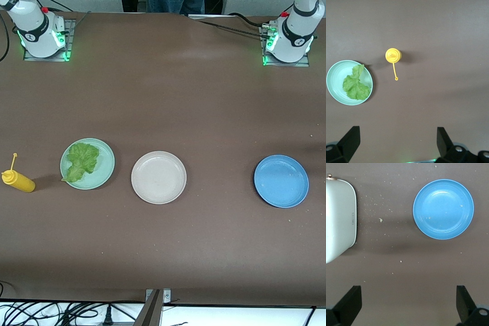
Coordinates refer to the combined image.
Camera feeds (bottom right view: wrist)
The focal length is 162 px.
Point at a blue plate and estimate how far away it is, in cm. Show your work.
Position in the image: (443, 208)
Endpoints: (421, 231), (465, 187)
Size in pixels = sqrt((465 - 421)^2 + (231 - 187)^2) = 62 px
Actual size: about 19.9 cm
Depth = focal length * actual size / size in pixels = 162 * 19.9 / 62 = 52.0 cm
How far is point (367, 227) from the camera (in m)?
0.56
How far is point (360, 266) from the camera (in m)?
0.60
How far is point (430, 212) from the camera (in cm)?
54.4
